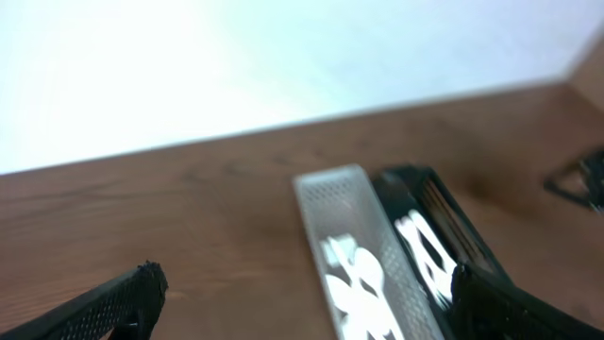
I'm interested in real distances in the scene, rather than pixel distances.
Between the spot at 58,90 and the spot at 413,117, what's the distance? A rough figure will do. Answer in a sentence. -> I get 758 millimeters.
At what distance from the camera does the spot at 413,117 appear? A rough figure will do. Tell me briefly. -> Maybe 782 millimeters.
Is the spot at 58,90 in excess of 240 millimeters from the lens? -> Yes.
